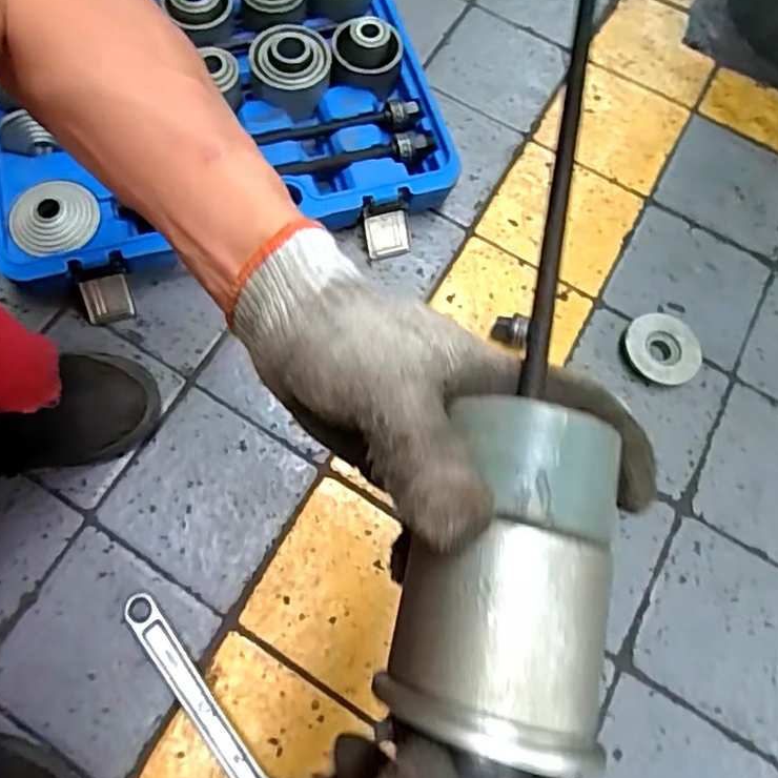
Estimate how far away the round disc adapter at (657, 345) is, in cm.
65.1
